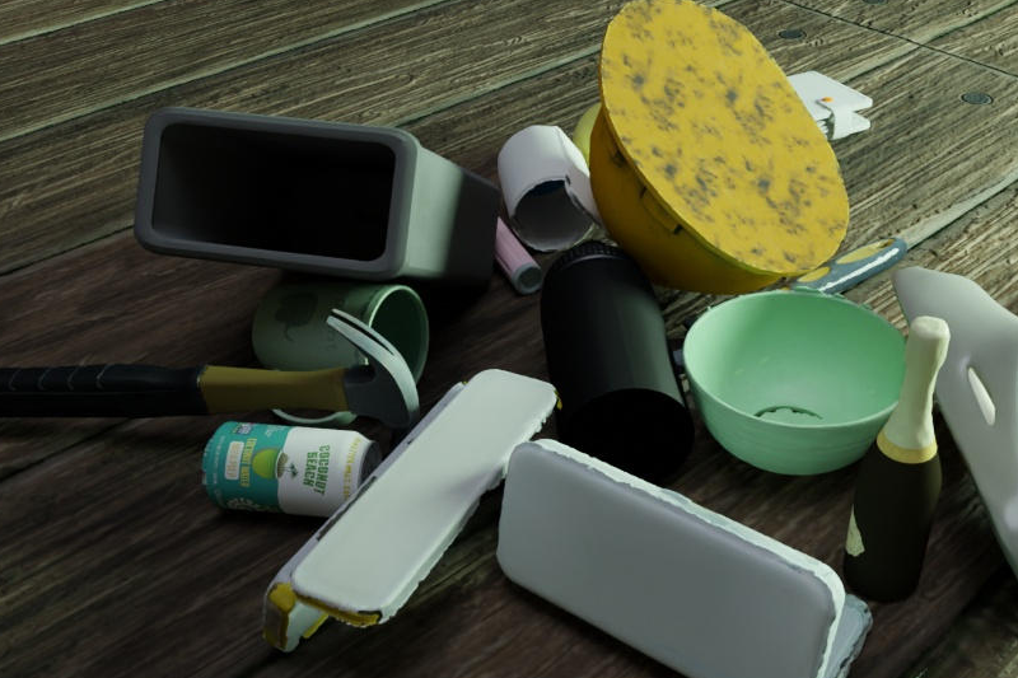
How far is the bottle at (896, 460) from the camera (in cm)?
64.5
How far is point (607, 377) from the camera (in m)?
0.768
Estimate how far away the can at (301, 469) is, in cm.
73.4
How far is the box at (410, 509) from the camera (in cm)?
68.5
